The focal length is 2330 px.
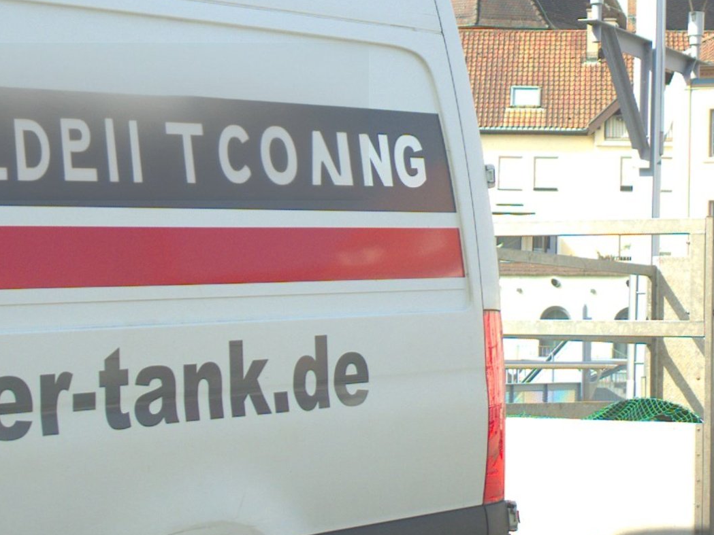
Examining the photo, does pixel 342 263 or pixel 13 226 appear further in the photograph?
pixel 342 263

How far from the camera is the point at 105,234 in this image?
5524 mm

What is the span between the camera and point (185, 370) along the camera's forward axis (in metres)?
5.68

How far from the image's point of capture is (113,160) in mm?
5572

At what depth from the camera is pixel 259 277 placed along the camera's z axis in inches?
233

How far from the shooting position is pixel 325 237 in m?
6.24

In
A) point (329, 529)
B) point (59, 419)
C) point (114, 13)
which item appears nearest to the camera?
point (59, 419)

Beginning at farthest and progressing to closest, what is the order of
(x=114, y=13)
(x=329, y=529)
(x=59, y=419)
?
(x=329, y=529)
(x=114, y=13)
(x=59, y=419)

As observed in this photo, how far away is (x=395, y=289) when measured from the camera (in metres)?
6.38

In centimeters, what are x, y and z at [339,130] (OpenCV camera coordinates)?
(-5, -37, 633)

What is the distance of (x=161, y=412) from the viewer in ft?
18.4

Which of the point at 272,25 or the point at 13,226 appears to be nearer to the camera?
the point at 13,226

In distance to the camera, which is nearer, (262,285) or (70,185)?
(70,185)

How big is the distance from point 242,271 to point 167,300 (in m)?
0.33

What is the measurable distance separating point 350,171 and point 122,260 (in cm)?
111

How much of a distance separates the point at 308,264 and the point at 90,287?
851 mm

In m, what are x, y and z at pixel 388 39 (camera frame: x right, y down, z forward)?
(0.09, -0.64, 6.60)

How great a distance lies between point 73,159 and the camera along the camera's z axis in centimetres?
547

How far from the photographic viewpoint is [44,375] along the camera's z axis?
17.4ft

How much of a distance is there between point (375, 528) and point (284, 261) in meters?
0.80

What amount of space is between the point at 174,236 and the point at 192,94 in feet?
1.20

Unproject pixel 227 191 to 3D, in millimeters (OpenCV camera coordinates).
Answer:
(-328, -192, 5917)

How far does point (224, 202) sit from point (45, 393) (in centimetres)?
82
